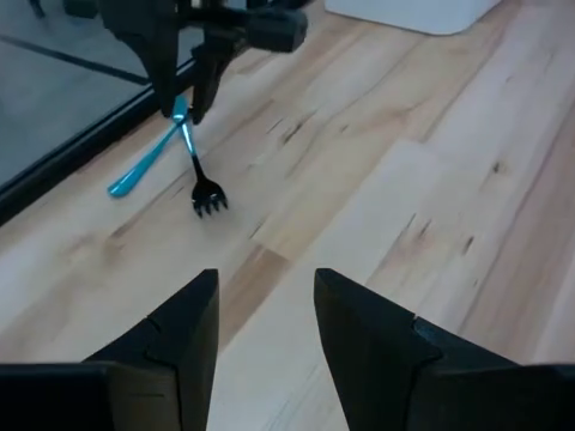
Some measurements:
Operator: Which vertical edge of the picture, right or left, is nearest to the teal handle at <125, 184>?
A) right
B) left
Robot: B) left
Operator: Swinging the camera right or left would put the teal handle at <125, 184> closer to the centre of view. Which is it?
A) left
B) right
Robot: A) left
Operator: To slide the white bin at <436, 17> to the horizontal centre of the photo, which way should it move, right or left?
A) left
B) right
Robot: A) left
